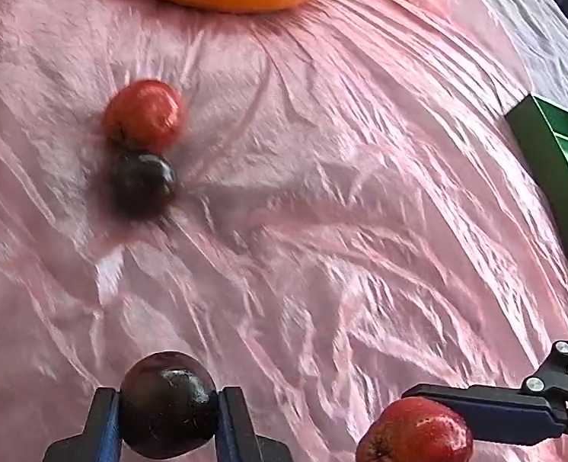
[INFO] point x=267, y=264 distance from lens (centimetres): 18.7
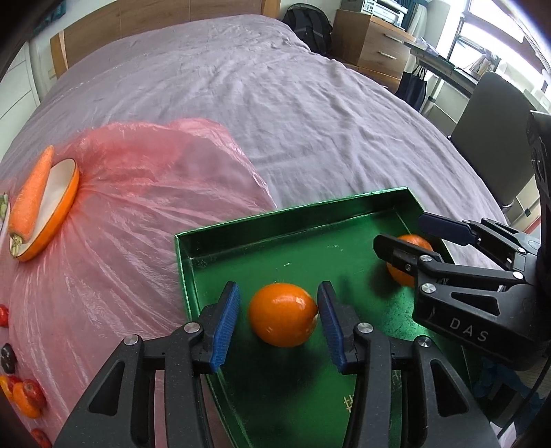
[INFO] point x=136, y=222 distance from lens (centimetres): 15.7
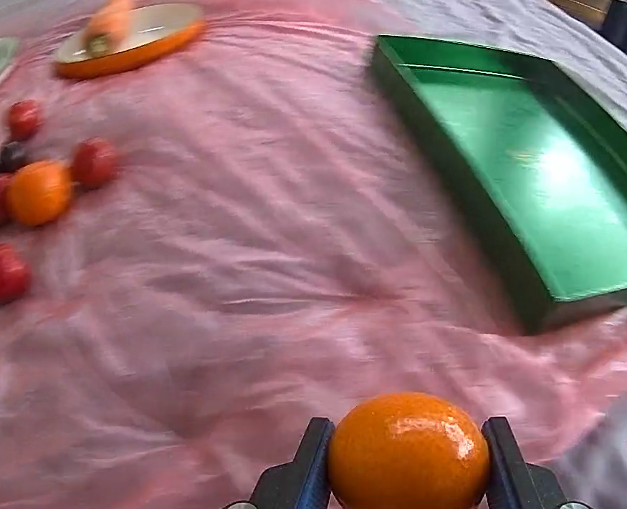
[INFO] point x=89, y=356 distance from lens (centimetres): 18.7
